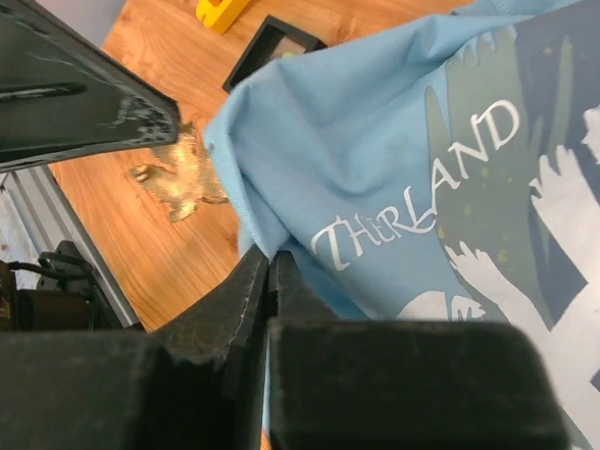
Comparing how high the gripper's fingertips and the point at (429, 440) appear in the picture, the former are higher.
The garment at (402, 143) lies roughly 3.0 in from the fingertips.
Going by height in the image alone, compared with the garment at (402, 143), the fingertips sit lower.
